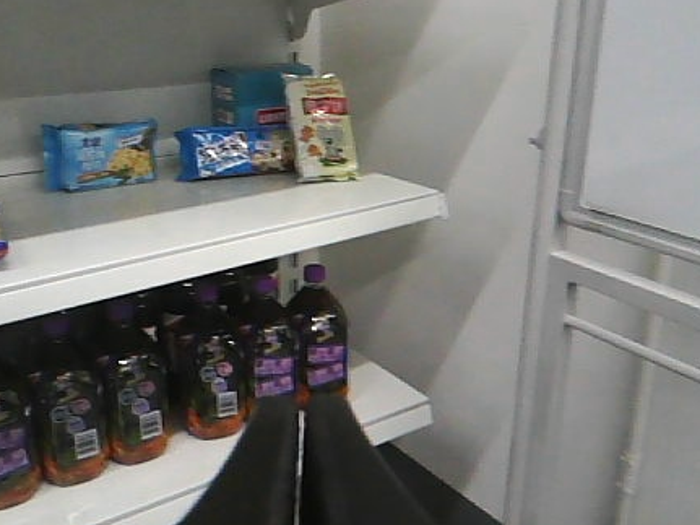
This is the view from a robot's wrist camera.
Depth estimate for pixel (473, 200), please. 129.5cm
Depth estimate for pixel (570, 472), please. 126.1cm
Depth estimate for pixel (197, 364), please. 101.4cm
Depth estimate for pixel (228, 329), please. 103.9cm
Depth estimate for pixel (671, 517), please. 114.7cm
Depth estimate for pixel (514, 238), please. 124.8cm
